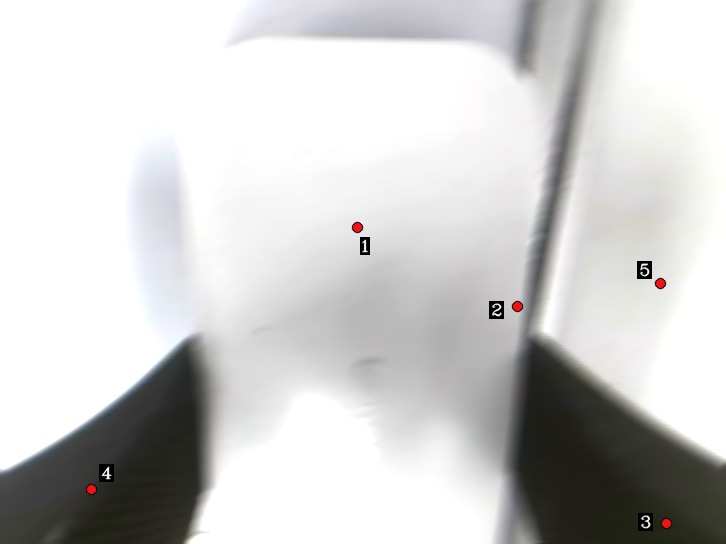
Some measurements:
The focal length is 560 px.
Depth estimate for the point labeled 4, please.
6.7 cm
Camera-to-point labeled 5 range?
14.2 cm
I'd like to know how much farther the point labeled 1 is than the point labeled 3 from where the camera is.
3.7 cm
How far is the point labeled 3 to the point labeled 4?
6.5 cm
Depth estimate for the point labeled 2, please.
10.2 cm
